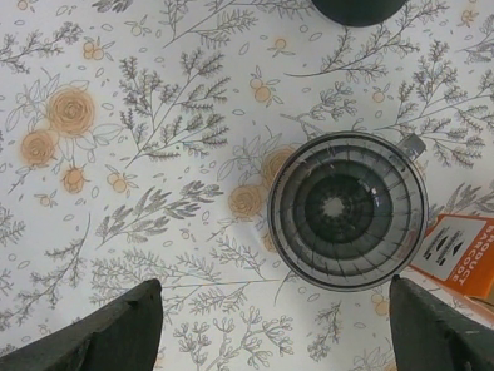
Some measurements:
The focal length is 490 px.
<question>Give the along-axis distance from the fingertip plane to the filter at 346,201. Tell me briefly.</question>
<answer>Looking down the gripper's axis, the fingertips are behind the filter at 346,201 by 18.4cm.</answer>
<question>If you want to line up with the filter at 346,201, is it a left or a right move? Tell me briefly.</question>
<answer>The filter at 346,201 is positioned to the gripper's right.</answer>
